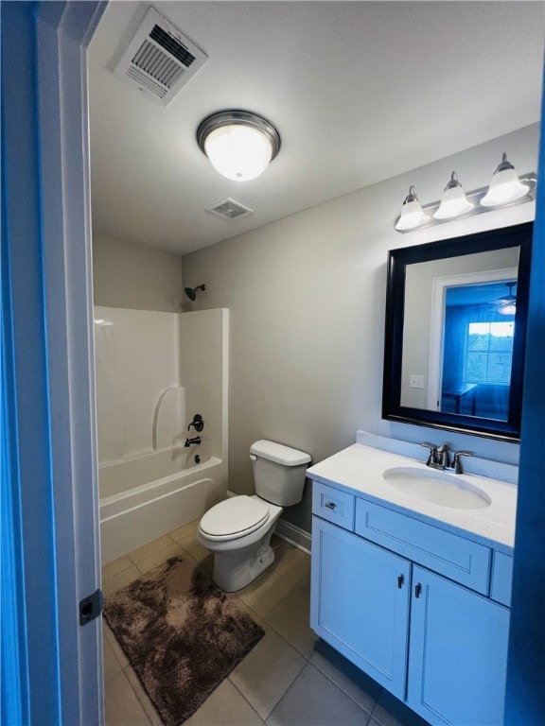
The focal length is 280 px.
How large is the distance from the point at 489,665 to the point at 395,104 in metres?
2.02

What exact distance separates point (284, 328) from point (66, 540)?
1.73 meters

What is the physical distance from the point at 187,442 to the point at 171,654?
148 centimetres

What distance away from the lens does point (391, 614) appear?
112 cm

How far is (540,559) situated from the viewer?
37 centimetres

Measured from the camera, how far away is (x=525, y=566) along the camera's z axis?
0.38 metres

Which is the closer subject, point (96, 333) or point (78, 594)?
point (78, 594)

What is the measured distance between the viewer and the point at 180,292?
2969 millimetres

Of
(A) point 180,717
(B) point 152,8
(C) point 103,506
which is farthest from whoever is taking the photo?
(C) point 103,506

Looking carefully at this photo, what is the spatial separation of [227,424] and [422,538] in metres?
1.79

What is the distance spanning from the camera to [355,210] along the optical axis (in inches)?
66.9

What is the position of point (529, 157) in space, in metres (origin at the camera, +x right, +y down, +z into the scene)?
(1.09, -0.87, 1.19)

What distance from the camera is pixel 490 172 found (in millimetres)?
1285

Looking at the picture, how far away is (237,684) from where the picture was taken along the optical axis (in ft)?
4.06

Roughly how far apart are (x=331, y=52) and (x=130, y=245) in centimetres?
226

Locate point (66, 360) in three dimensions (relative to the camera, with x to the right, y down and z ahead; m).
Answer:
(-0.37, 0.00, 0.50)

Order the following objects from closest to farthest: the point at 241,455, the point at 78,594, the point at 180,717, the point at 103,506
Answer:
1. the point at 78,594
2. the point at 180,717
3. the point at 103,506
4. the point at 241,455

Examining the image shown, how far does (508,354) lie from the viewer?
1.23 m

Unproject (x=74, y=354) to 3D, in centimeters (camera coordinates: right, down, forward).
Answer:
(-36, -1, 52)

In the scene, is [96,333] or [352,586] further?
[96,333]

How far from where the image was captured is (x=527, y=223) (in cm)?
118

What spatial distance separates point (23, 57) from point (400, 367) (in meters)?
1.65
